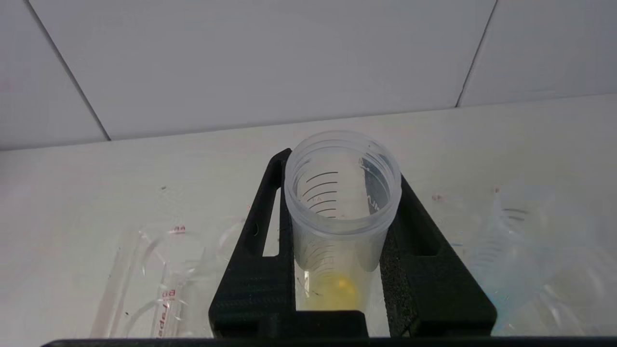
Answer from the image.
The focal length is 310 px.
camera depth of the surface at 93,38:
267 mm
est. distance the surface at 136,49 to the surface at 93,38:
34 mm
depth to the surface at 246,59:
300 mm
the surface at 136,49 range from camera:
279 mm
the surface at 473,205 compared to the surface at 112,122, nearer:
The surface at 473,205
